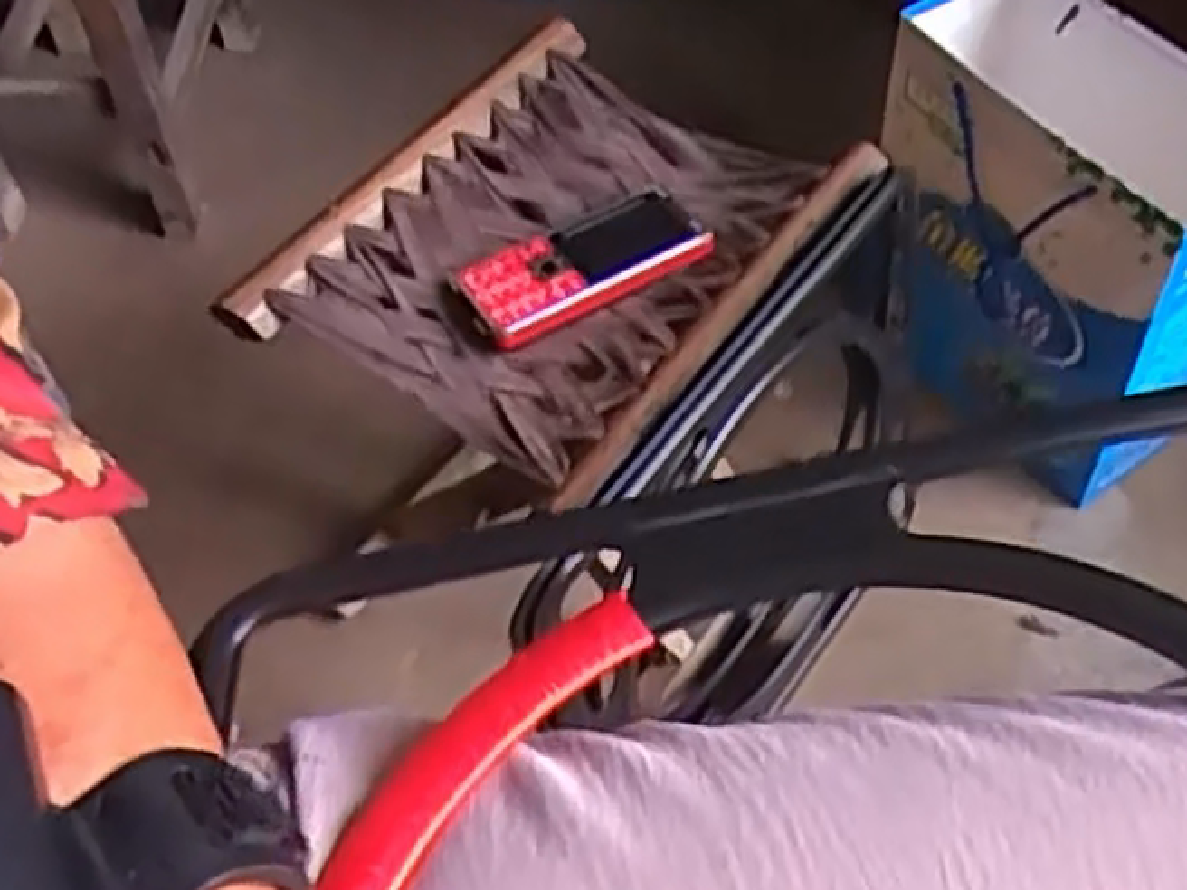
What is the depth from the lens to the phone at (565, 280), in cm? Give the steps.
Edge pixels: (474, 317), (687, 213)
Physical size across the line of sight ~ 12.2 cm
Size in pixels = sqrt((687 - 474)**2 + (317 - 213)**2) = 237 px
Focal length ~ 1320 px
Distance = focal length * physical size / size in pixels = 1320 * 12.2 / 237 = 67.9 cm
